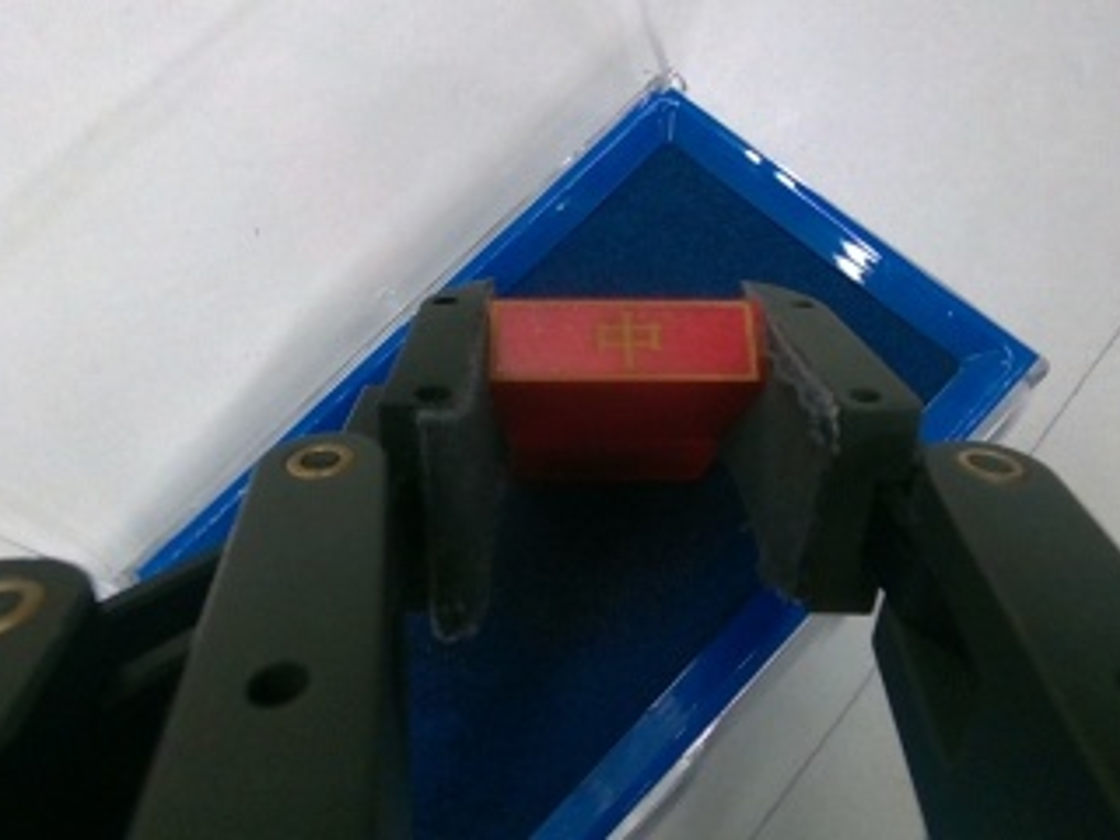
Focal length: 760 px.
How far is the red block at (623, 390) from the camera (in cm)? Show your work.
Physical size ≈ 2.9 cm
Endpoints: (495, 390), (757, 390)
Size in pixels = 757 − 495 = 262 px
Distance from the camera = focal length × physical size ÷ size in pixels = 760 × 2.9 ÷ 262 = 8.4 cm
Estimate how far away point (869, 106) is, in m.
0.156
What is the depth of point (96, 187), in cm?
17.1
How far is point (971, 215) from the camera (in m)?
0.146
